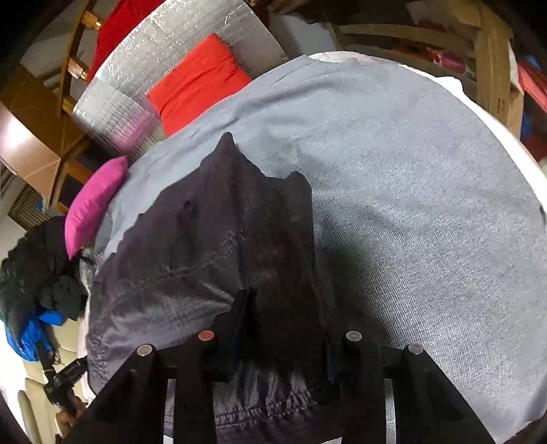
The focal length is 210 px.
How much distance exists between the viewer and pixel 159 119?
0.78m

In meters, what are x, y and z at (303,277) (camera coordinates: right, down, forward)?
(0.015, 0.021, 0.119)

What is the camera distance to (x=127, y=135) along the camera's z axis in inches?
30.65

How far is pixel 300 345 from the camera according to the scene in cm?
9.6

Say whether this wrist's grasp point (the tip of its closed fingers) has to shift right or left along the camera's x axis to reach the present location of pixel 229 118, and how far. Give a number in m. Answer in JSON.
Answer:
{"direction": "left", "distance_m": 0.092}

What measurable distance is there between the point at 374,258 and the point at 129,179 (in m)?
0.75

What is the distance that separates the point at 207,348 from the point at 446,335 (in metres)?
0.13

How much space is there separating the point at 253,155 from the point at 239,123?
114 mm

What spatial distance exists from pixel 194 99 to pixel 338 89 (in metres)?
0.60

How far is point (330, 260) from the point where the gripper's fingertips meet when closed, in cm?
4.6

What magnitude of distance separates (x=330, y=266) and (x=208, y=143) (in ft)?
1.17

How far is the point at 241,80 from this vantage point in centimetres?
55.9

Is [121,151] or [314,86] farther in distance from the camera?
[121,151]

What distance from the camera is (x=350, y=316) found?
0.401 feet

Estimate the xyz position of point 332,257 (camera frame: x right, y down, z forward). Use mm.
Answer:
(39, 12, 147)

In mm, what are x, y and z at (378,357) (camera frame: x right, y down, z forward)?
(38, 44, 63)

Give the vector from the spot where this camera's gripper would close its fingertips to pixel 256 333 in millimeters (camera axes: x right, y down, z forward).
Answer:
(-13, 14, -22)

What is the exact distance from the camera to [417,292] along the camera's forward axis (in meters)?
0.11

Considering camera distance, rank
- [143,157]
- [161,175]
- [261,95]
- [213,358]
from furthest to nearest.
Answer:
[143,157] > [161,175] > [261,95] > [213,358]

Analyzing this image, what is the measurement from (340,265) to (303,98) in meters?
0.25

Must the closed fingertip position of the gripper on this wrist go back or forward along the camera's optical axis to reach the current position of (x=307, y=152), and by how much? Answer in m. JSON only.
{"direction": "forward", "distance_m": 0.082}

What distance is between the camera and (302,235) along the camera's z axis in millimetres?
143

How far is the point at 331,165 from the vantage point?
0.18 metres

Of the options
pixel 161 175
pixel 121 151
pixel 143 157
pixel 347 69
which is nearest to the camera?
pixel 347 69

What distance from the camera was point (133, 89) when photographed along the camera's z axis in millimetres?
596

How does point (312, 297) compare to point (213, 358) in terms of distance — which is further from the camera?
point (312, 297)

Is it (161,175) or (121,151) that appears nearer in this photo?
(161,175)
